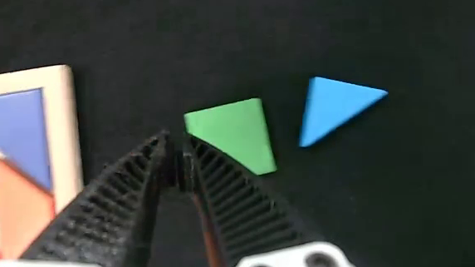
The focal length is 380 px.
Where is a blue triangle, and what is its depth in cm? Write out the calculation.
Location: (335, 102)
Edges: (316, 77), (345, 121)
Size in pixels = √((345 - 316)² + (121 - 77)²) = 53 px
Actual size ≈ 2.4 cm
Distance from the camera = focal length · actual size / size in pixels = 380 · 2.4 / 53 = 17.2 cm
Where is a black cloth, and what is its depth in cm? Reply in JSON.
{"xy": [180, 7], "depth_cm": 19.5}
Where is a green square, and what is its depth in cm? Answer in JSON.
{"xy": [234, 127], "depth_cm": 17.7}
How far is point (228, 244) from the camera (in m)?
0.084
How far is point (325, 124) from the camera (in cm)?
17.7
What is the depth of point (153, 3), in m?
0.194
